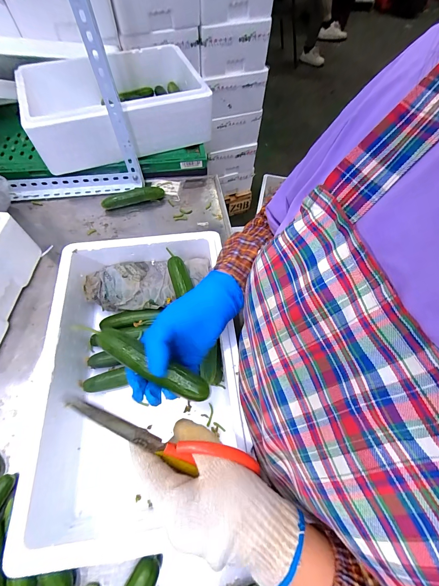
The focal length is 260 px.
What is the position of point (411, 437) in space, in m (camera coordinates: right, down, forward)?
(0.105, 0.079, 0.143)

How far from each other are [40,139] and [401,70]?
0.648 m

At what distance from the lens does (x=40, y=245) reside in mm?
590

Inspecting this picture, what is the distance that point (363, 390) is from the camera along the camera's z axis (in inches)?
6.57

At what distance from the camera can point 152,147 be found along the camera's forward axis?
643 mm

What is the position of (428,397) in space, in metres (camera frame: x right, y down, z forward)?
(0.114, 0.057, 0.143)

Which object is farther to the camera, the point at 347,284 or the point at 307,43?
the point at 307,43

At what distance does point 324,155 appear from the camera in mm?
219

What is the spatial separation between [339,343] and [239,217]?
4.864 ft

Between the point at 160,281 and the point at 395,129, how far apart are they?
1.253 feet

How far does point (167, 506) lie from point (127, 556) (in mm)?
132

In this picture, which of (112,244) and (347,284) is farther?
(112,244)

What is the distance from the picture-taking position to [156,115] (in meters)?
0.583

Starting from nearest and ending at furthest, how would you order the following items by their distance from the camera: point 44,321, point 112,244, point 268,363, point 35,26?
point 268,363, point 112,244, point 44,321, point 35,26

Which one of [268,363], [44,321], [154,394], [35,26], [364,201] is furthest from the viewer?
[35,26]

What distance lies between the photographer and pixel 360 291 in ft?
0.572

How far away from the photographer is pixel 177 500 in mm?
205

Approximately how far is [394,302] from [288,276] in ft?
0.270

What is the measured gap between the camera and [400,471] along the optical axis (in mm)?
147

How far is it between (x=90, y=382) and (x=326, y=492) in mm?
371

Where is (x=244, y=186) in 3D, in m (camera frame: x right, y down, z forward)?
(0.136, -0.589, 1.445)

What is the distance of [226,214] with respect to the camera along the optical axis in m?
0.654

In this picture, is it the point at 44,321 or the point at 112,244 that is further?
the point at 44,321
